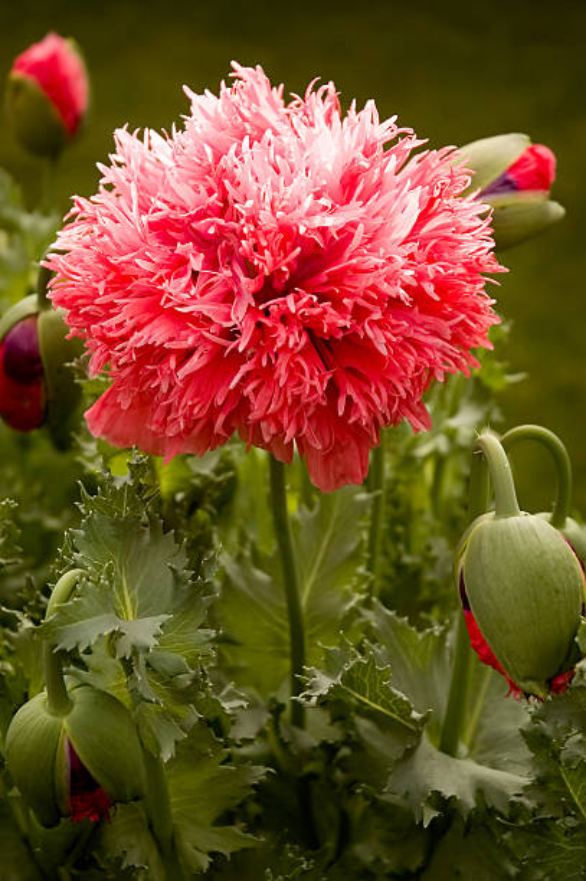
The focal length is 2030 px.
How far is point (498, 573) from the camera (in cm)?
42.3
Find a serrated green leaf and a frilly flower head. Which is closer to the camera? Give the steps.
Serrated green leaf: at (429, 698), depth ~ 51.6 cm
Frilly flower head: at (272, 277), depth ~ 43.3 cm
Comparison: 43.3 < 51.6
Closer to the camera: frilly flower head
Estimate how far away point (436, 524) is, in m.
0.637
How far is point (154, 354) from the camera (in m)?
0.429
